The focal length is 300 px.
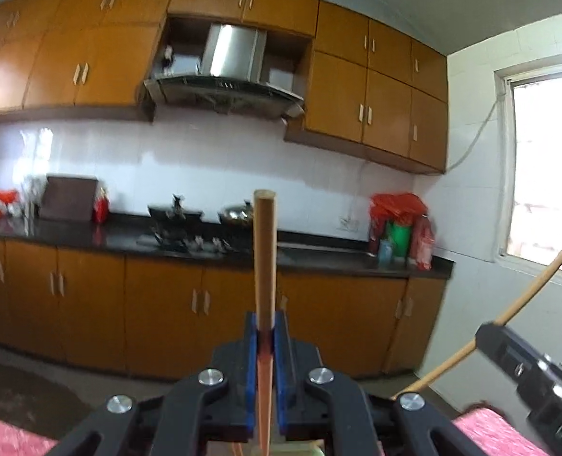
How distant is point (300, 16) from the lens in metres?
1.493

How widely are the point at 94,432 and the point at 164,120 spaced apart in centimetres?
197.9

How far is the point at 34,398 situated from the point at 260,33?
7.848ft

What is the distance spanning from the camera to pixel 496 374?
1.179m

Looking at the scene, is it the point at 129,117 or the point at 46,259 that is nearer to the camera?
the point at 46,259

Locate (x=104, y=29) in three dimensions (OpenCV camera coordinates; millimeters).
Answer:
(-1005, -1206, 1207)

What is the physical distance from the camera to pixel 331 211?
2.082 m

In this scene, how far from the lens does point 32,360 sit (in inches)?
44.67

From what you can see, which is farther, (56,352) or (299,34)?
(299,34)

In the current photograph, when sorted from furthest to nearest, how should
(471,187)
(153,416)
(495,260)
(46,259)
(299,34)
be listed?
(471,187) → (299,34) → (495,260) → (46,259) → (153,416)

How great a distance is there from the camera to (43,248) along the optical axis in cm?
110.2

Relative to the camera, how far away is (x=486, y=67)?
4.748 ft

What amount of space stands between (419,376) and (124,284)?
80.00 inches

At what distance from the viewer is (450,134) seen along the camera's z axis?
72.67 inches

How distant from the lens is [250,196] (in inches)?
75.83

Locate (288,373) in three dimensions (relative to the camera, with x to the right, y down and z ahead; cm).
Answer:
(0.3, 4.5, 8.3)

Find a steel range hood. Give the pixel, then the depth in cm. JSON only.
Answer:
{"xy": [230, 63], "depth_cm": 148.9}

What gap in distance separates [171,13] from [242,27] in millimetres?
440
